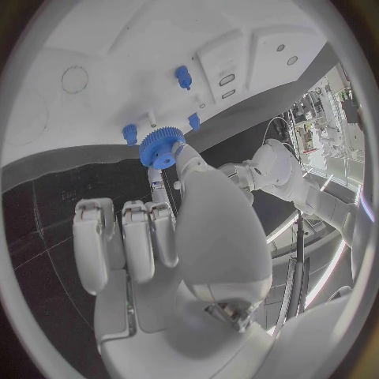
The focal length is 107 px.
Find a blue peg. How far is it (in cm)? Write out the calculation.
Position in the image: (130, 134)
Opposite edges: (130, 124), (130, 145)
Span in the image = 145 - 124 = 21 px
Actual span ≈ 2.6 cm
Distance from the camera = focal length * actual span / span in the image = 107 * 2.6 / 21 = 13.2 cm
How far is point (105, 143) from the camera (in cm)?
13.7
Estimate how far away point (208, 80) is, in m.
0.108
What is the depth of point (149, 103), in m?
0.118
